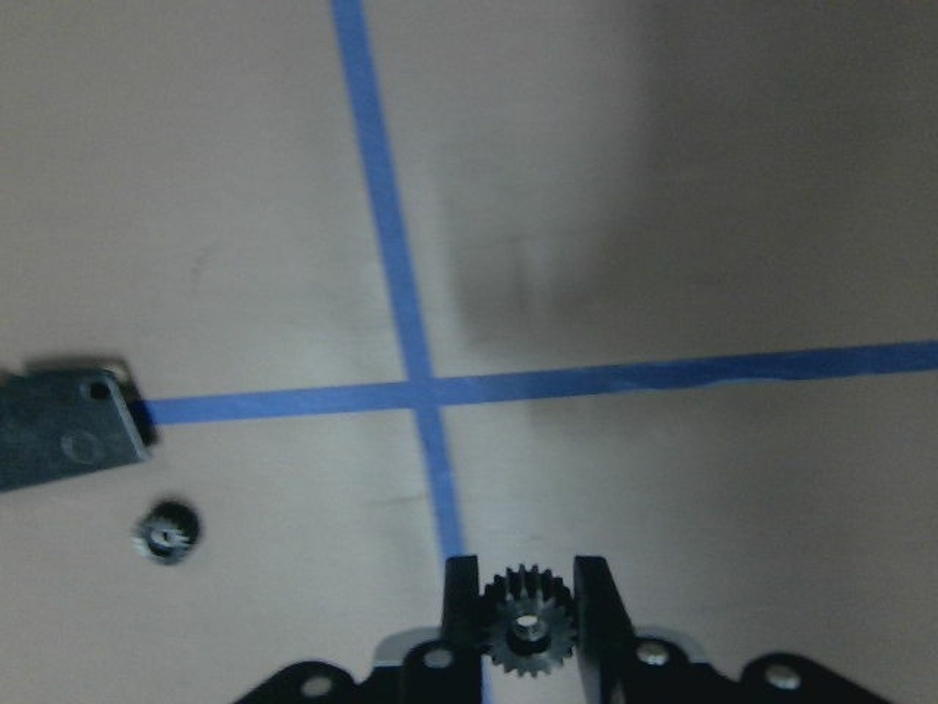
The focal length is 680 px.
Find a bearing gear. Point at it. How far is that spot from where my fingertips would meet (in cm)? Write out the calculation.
Where the fingertips would meet: pixel (525, 598), depth: about 16.0 cm
Bearing gear: pixel (525, 602), depth: about 14.0 cm
Forward = object depth - fingertip depth = 14.0 - 16.0 = -2.0 cm
Right of the fingertips: about -0.1 cm
Down from the fingertips: about -0.6 cm
Total distance = sqrt(forward^2 + right^2 + down^2) = sqrt((-2.0)^2 + (-0.1)^2 + (-0.6)^2) = 2.1 cm
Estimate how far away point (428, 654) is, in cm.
11.3
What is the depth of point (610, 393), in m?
0.229
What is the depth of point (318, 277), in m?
0.229
